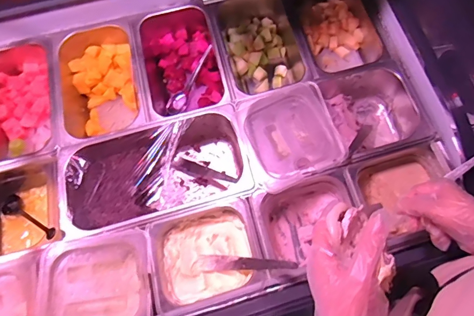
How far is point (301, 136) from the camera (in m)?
0.694
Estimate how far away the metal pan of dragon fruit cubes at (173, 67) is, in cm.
83.3
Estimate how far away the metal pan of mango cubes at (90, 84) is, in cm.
81.4
